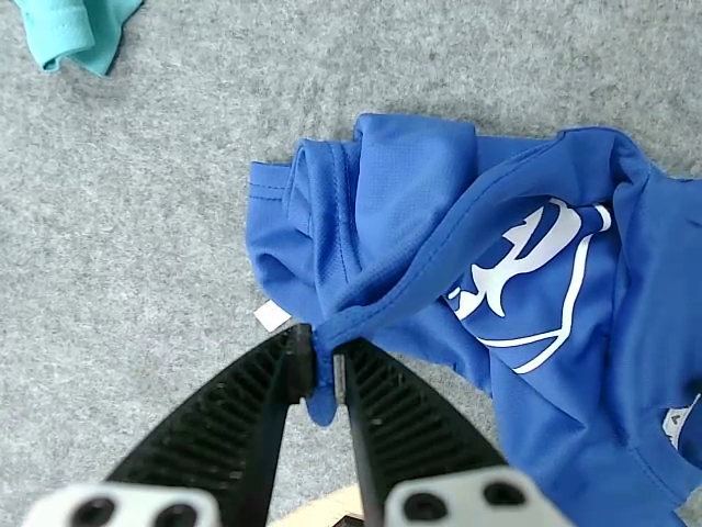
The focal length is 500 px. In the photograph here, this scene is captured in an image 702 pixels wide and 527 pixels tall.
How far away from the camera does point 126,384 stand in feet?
0.906

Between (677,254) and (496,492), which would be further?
(677,254)

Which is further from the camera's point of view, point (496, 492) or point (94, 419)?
point (94, 419)

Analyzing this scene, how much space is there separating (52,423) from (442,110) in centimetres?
27.2

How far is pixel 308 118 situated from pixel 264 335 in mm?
115

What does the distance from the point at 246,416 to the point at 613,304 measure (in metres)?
0.183

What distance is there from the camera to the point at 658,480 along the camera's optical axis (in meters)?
0.221

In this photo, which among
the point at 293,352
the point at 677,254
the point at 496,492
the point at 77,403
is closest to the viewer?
the point at 496,492

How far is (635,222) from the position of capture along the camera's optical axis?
209mm

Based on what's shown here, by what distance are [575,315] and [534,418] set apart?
0.049 metres

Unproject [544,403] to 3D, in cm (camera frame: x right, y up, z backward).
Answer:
(9.1, -6.4, -22.1)

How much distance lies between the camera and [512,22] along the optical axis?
0.781 ft

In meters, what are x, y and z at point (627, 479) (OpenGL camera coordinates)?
(0.129, -0.098, -0.222)

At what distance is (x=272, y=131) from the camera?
0.250m

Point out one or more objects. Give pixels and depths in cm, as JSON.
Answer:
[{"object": "blue shirt", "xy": [614, 331], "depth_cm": 21.6}, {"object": "teal garment", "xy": [77, 33], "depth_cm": 21.6}]

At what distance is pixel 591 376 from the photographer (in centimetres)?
21.8

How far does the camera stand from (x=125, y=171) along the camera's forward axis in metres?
0.257

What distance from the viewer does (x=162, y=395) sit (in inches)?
10.86
